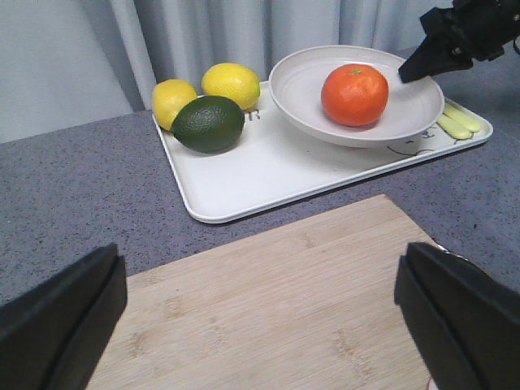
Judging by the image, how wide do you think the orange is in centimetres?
7.3 cm
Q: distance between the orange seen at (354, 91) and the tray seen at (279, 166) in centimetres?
11.5 cm
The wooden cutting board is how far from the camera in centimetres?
29.8 cm
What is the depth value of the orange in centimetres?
43.2 cm
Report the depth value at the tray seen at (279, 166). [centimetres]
45.5 cm
